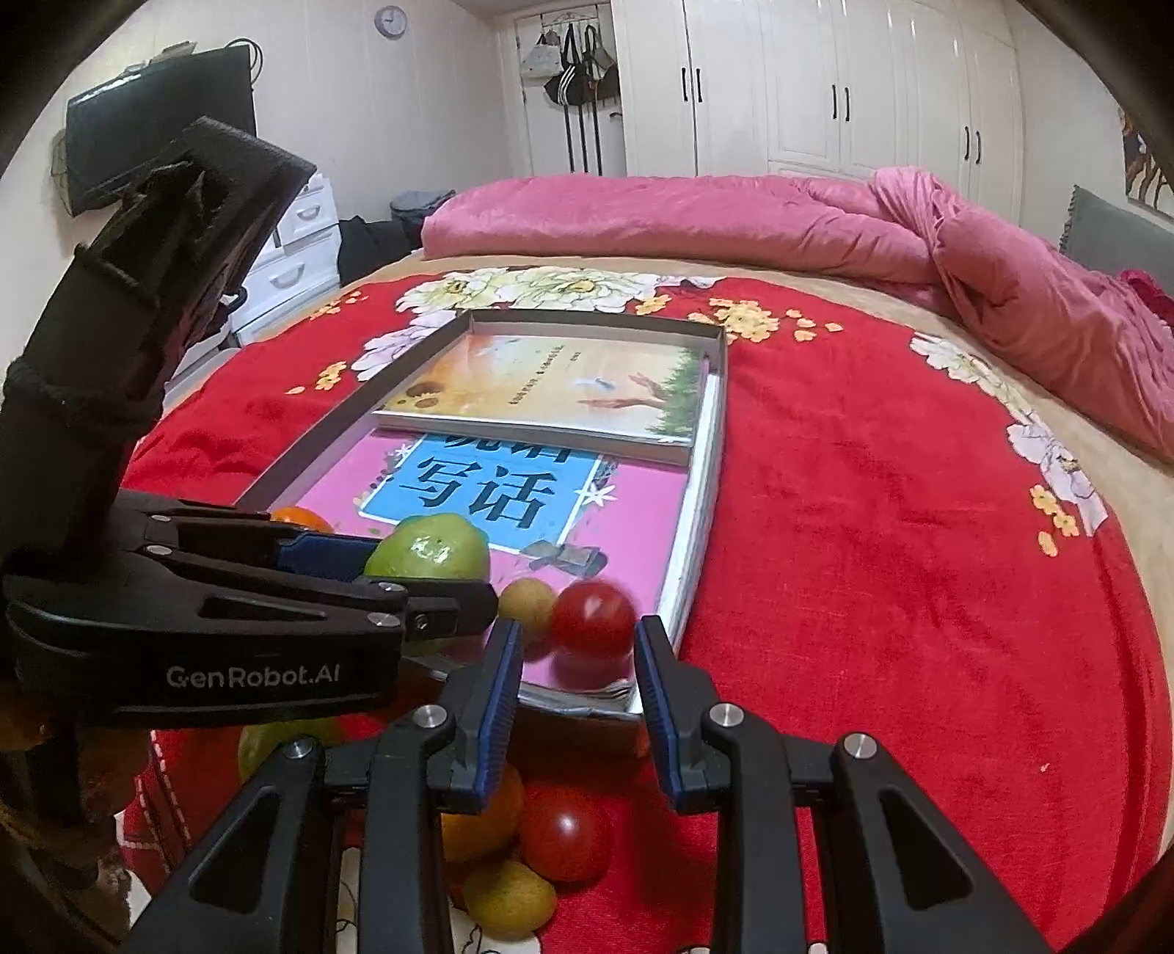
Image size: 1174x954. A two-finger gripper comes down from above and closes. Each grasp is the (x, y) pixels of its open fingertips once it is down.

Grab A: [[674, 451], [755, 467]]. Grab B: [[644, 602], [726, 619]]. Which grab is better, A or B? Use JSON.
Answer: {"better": "A", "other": "off_balance"}

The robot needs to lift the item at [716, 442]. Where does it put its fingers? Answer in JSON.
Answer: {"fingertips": [[682, 470], [739, 479]]}

